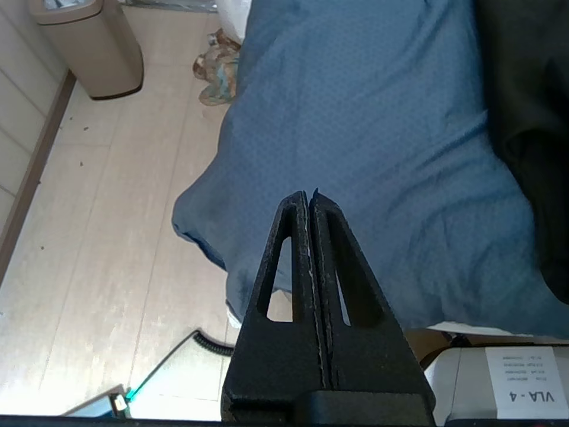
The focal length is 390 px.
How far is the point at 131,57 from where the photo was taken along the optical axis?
1.24 m

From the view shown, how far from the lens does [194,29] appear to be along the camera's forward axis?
140.9 centimetres

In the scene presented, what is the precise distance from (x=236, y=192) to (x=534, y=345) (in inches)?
20.90

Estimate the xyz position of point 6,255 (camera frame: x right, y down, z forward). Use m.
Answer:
(-0.812, 0.122, 1.097)

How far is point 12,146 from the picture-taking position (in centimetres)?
112.2

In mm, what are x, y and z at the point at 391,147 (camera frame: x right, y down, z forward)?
(95, -59, 349)

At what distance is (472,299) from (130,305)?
2.921ft

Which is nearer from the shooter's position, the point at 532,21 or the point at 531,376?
the point at 532,21

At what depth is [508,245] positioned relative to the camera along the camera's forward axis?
0.34 meters

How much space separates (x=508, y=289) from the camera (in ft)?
1.19

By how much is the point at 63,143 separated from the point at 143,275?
0.57 m

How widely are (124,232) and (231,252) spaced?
0.81 metres

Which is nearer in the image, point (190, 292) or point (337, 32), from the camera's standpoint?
point (337, 32)

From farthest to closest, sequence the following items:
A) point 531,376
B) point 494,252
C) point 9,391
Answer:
point 9,391, point 531,376, point 494,252

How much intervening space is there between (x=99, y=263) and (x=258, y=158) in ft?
2.91

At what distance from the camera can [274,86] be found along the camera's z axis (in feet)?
1.26

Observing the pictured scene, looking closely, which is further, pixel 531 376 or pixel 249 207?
pixel 531 376

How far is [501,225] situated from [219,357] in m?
0.78

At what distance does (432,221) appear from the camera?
1.093 ft

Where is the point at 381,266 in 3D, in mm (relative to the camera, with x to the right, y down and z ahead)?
(88, 49, 357)

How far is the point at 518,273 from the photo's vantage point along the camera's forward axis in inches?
13.85

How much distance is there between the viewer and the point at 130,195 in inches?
45.56

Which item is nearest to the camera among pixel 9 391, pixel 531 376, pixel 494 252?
pixel 494 252
